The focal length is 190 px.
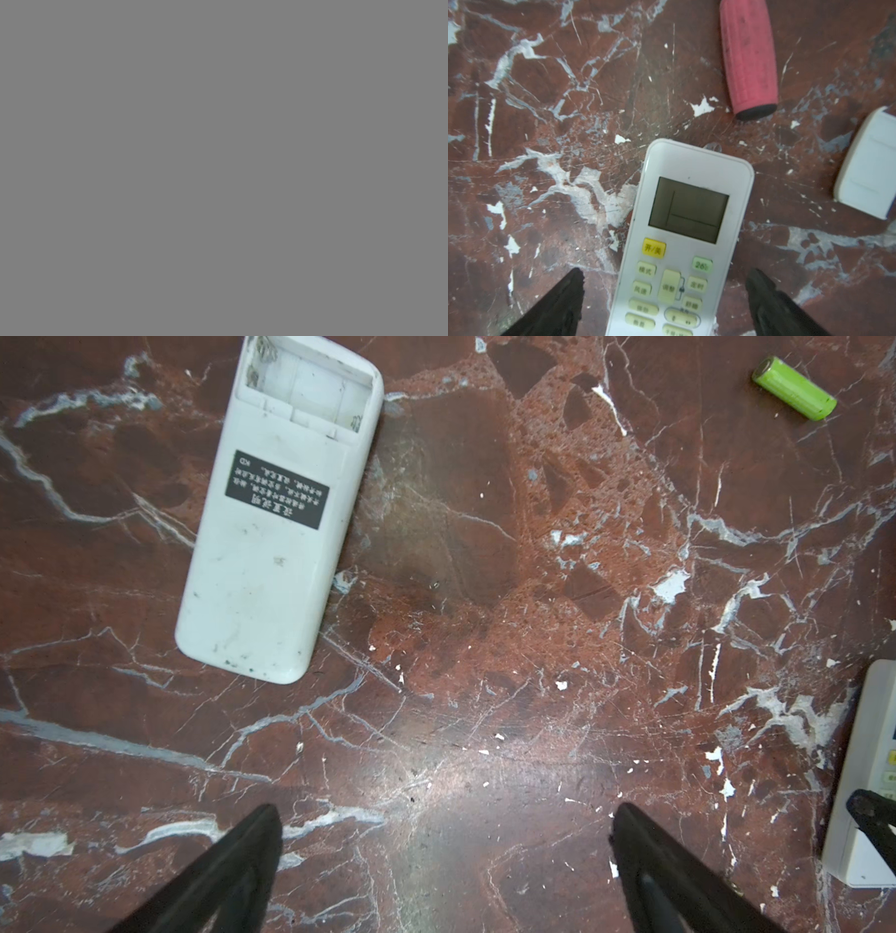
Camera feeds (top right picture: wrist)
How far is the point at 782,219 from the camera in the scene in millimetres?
113

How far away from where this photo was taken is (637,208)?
96 millimetres

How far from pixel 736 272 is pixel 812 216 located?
0.053m

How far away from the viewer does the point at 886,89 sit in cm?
10.8

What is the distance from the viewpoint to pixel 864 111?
10.9 cm

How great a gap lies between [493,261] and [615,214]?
0.086 meters

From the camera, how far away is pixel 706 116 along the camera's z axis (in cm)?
10.9

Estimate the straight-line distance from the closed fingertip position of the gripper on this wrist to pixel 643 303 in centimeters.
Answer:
1.9

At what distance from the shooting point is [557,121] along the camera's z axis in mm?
109

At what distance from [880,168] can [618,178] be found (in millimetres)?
142

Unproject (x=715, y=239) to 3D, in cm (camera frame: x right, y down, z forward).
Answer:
(2.2, 3.4, 9.7)

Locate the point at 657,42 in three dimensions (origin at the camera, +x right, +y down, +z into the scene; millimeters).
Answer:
(-8, -65, 106)

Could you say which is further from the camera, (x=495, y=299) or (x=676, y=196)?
(x=495, y=299)

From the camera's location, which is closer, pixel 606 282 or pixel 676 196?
pixel 676 196

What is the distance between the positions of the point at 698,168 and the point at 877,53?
0.112 m

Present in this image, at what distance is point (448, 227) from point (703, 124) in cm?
17.2

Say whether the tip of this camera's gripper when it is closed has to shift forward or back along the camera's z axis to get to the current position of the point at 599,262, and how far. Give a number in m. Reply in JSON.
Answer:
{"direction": "forward", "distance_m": 0.022}

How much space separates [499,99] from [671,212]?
119 mm

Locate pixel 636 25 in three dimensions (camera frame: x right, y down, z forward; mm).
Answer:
(-20, -74, 105)

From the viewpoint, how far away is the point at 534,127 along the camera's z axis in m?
0.109

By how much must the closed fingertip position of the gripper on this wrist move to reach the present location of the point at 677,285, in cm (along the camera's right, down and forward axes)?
(0.9, 0.6, 0.4)

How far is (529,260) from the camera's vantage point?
0.116m

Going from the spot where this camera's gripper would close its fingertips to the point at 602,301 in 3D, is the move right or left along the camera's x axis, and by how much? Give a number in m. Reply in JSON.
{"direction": "left", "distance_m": 0.038}

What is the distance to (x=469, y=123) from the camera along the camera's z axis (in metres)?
0.109
